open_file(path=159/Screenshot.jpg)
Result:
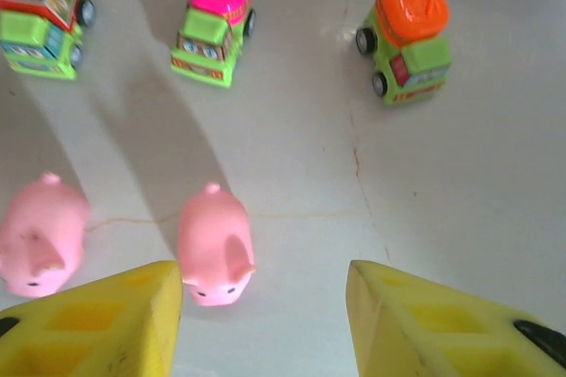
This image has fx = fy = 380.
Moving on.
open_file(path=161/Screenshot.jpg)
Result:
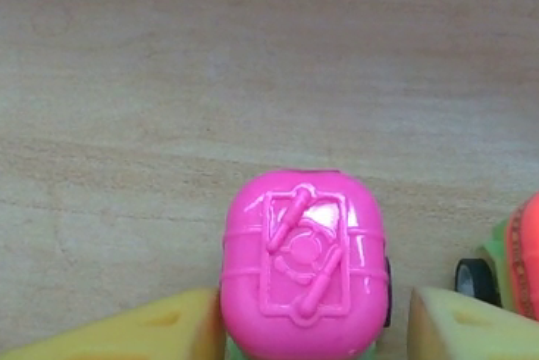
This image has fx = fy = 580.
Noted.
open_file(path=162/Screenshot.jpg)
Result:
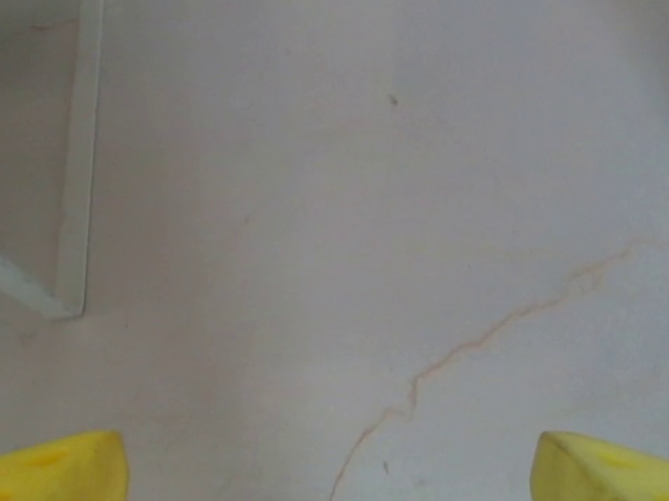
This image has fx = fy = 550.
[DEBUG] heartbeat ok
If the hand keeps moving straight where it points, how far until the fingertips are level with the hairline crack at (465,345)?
9.5 centimetres.
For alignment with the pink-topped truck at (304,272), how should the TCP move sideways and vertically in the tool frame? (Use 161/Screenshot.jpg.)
0.2 centimetres to the left / 1.4 centimetres up.
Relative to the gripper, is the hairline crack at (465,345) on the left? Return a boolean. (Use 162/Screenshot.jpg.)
False
